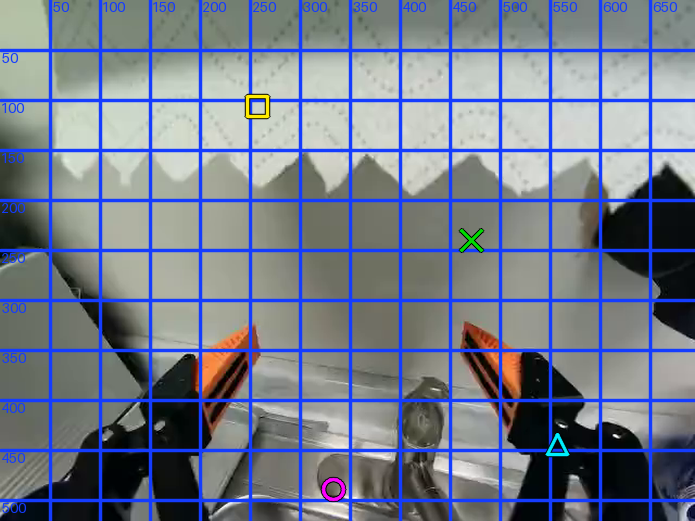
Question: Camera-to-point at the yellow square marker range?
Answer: It's about 7.1 centimetres away.

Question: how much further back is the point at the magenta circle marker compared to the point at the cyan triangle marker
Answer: Just about 26.9 centimetres.

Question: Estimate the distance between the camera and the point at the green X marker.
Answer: The depth is 27.2 centimetres.

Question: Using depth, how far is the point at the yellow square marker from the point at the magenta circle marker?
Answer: approx 46.1 centimetres

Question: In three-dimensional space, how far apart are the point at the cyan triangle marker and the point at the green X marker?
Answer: Best guess: 20.6 centimetres.

